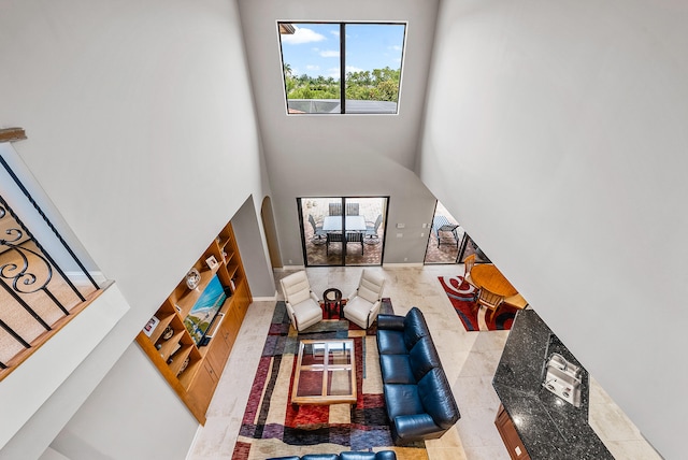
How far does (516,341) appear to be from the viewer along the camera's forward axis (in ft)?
13.9

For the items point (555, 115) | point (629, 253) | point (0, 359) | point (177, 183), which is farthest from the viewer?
point (177, 183)

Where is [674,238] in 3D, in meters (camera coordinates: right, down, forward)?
(1.92, 0.05, 1.57)

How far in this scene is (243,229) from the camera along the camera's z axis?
17.7ft

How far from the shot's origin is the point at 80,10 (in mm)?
1835

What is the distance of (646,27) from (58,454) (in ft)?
17.1

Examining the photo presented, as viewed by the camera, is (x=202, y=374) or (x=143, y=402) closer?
(x=143, y=402)

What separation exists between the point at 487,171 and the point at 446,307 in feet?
12.6

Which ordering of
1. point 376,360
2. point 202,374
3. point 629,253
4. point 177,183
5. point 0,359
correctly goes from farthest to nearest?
1. point 376,360
2. point 202,374
3. point 177,183
4. point 629,253
5. point 0,359

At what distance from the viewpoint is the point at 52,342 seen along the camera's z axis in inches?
63.6

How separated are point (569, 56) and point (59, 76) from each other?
3.66 meters

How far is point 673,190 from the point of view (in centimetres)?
158

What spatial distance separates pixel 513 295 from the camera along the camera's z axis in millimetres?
5543

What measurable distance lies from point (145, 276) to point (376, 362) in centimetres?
405

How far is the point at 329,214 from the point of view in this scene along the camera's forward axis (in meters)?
8.12

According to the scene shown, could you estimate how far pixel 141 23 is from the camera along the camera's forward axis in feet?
7.72

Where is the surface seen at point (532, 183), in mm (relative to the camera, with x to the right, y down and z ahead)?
(1819, -451, 2609)

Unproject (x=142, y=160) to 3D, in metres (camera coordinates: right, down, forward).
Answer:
(-1.77, -0.61, 2.38)

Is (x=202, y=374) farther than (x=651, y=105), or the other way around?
(x=202, y=374)

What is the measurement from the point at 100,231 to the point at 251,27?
170 inches

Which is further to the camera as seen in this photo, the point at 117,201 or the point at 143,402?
the point at 143,402

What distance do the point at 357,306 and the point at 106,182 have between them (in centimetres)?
461

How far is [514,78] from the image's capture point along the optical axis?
2795 millimetres
